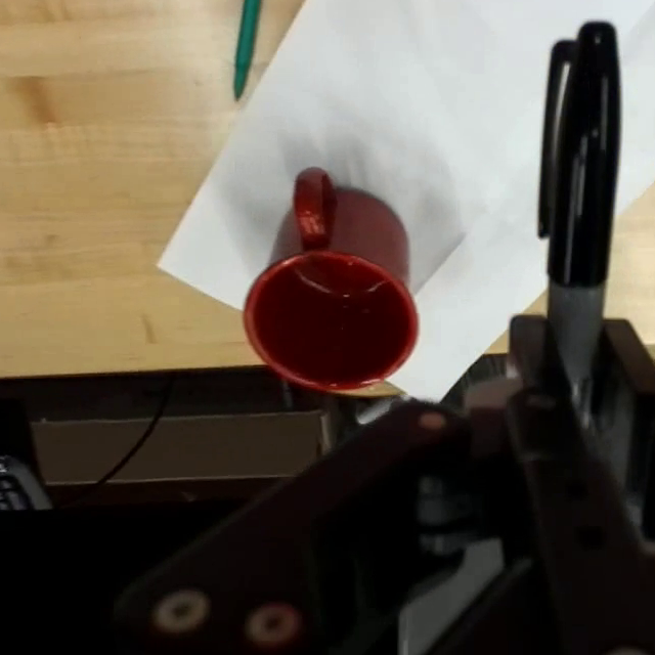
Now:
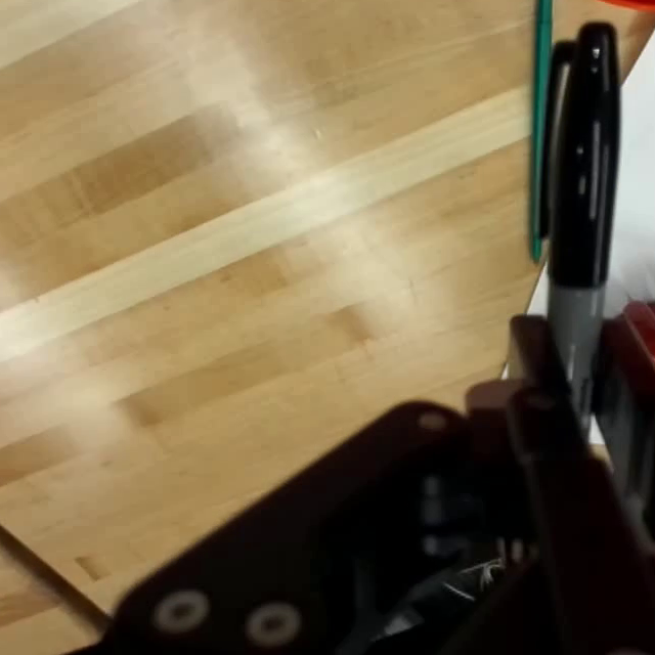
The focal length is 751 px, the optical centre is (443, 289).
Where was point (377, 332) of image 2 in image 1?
[65, 117]
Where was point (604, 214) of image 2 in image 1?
moved
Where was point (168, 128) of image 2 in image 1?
out of view
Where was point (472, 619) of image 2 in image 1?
on the gripper
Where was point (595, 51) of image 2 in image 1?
moved
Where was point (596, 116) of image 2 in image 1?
moved
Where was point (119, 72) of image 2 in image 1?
out of view
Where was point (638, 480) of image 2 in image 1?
on the gripper
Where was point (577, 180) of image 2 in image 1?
moved
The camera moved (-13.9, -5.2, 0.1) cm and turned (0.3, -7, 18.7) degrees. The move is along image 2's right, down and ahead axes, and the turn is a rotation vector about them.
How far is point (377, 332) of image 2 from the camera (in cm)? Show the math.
In image 1: (65, 117)
Lens distortion: small
Without the rotation = (65, 117) rotated by (-0.3, 7, -18.7) degrees = (141, 239)
Disparity in x = 141 - 377 = -236 px
Pixels from centre = 141 - 443 = -302 px
Depth = (focal length * move right - pixels from centre * move ahead) / disparity = (751 * (-13.9) - (-302) * 0.1) / (-236) = (-10438.9 - (-30.2)) / (-236) = -10408.7 / (-236) = 44.1 cm
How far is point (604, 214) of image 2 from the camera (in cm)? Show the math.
In image 1: it moved, so can't triangulate
Estimated depth ~ 15.2 cm
